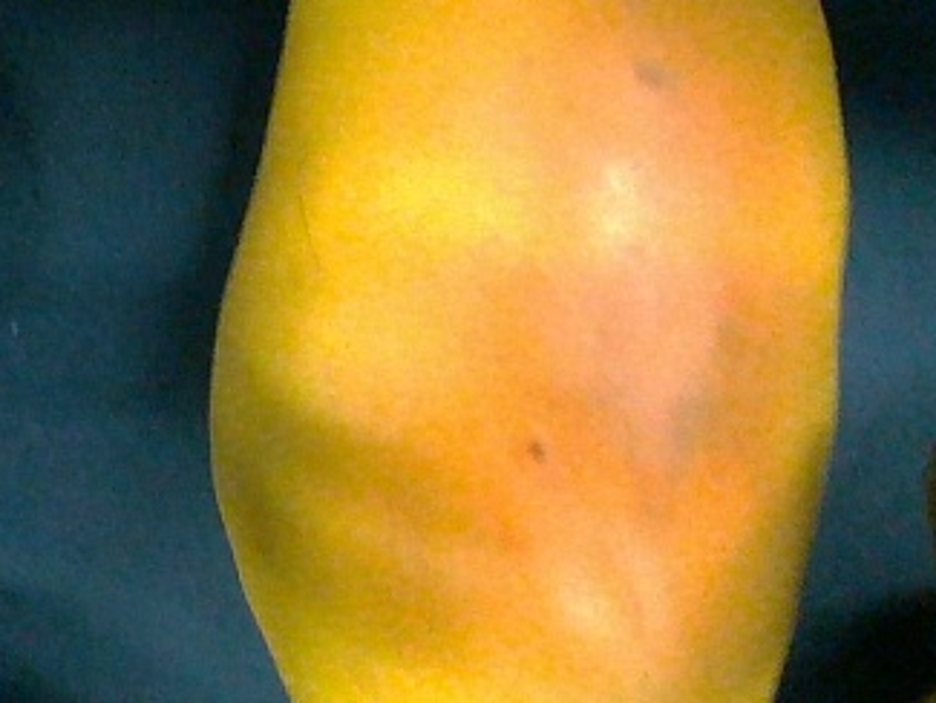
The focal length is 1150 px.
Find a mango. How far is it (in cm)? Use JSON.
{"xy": [531, 220], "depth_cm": 9.6}
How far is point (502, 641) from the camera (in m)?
0.095
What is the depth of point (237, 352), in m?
0.111
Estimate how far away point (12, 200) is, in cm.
15.3
